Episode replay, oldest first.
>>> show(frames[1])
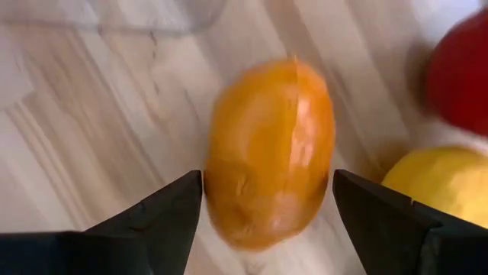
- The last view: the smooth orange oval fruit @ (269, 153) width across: 51 mm
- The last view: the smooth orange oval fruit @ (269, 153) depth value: 91 mm
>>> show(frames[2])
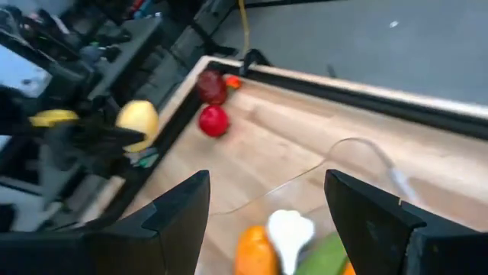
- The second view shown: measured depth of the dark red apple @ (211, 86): 597 mm
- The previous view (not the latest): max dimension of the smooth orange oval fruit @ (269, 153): 78 mm
